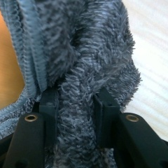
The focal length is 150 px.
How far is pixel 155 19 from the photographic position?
0.197m

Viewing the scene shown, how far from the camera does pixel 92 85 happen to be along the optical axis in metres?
0.088

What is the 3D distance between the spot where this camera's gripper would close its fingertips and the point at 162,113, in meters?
0.116

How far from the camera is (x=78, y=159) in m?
0.078

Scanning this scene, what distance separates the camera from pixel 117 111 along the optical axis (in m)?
0.076

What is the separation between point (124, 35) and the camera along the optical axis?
3.89 inches

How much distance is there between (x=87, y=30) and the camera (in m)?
0.084

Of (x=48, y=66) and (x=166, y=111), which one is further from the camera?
(x=166, y=111)

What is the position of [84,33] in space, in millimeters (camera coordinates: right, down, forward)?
(0, -28, 84)

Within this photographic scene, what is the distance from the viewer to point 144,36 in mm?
189

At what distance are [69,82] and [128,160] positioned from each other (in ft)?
0.144

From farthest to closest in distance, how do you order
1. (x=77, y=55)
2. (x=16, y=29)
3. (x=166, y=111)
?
(x=166, y=111), (x=77, y=55), (x=16, y=29)

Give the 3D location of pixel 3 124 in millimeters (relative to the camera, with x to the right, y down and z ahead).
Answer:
(-47, 24, 83)

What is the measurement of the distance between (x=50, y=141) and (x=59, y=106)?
0.018 metres

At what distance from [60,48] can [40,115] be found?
33 mm

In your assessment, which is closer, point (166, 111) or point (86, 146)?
point (86, 146)

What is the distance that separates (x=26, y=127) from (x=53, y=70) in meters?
0.032

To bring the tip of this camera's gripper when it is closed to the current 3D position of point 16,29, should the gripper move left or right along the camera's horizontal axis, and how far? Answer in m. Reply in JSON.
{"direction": "left", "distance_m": 0.020}

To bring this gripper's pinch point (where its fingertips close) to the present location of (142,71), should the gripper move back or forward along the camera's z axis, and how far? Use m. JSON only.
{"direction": "forward", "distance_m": 0.068}

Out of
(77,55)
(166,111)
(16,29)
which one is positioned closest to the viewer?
(16,29)

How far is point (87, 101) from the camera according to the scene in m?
0.083

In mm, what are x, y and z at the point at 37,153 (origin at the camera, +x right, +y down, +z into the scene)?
(-15, 23, 47)

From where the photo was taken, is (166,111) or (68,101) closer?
(68,101)

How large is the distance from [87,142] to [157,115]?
12.2 centimetres

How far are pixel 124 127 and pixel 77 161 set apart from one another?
3.1 centimetres

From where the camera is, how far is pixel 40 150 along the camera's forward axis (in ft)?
0.160

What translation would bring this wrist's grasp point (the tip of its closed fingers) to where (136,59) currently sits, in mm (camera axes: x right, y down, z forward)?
(67, -34, 69)
